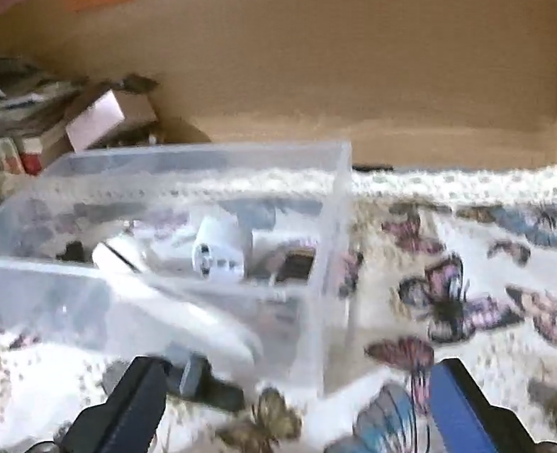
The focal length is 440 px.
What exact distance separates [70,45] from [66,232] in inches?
8.83

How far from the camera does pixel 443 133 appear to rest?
0.421 meters

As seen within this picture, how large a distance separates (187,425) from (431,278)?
18.2 centimetres

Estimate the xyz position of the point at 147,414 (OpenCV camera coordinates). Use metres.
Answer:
(-0.032, 0.045, 0.095)

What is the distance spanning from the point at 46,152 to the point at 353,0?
0.335 meters

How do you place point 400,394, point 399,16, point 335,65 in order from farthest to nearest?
point 335,65 → point 399,16 → point 400,394

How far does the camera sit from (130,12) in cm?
40.8

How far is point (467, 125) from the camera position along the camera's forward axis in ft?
1.348

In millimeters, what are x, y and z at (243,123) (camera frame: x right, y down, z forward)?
(-38, -110, 459)

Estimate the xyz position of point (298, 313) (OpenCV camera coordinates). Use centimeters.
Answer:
(0.9, 3.8, 18.7)

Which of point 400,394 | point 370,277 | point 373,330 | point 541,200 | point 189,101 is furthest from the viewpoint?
point 189,101

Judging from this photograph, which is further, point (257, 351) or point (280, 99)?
point (280, 99)

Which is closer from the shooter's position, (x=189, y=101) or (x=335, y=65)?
(x=335, y=65)

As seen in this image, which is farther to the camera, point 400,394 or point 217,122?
point 217,122

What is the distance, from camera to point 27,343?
264 millimetres

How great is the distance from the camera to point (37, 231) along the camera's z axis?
34.7cm

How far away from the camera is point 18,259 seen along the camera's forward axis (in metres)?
0.224

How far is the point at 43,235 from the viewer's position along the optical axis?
0.361 metres

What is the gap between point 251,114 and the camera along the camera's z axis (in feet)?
1.480

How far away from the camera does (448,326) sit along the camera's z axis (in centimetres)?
24.4

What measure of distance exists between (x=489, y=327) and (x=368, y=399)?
0.090 m

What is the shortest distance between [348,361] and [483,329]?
85 mm

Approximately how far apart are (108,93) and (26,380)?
27.6cm
